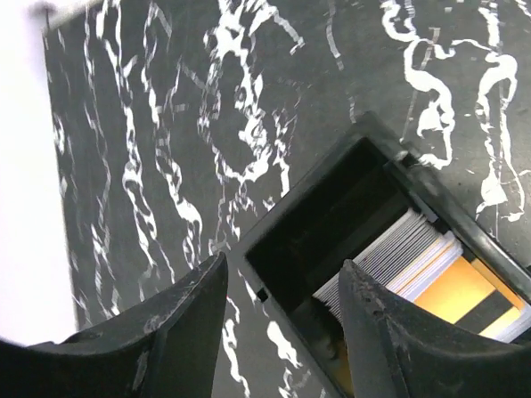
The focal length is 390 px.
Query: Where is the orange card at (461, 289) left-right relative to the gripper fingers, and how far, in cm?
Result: Estimate: 9.1 centimeters right.
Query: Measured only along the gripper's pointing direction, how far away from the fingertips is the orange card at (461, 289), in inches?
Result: Roughly 0.5 inches.
